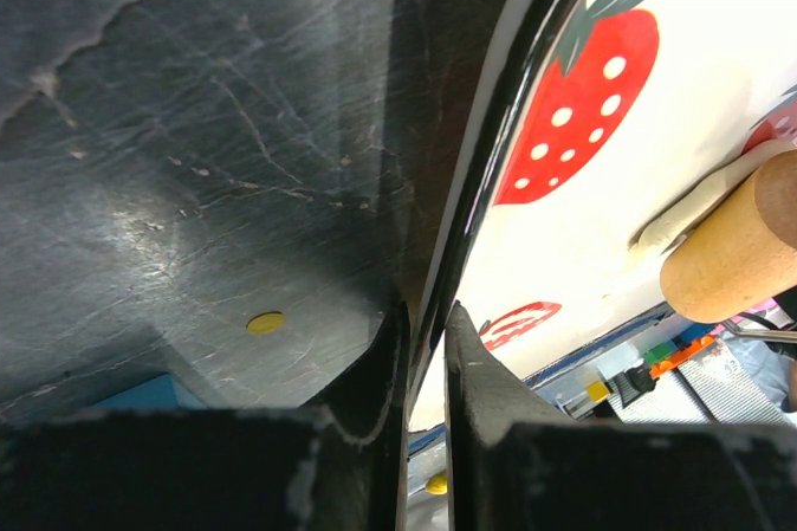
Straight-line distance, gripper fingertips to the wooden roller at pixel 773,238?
approx 121 millimeters
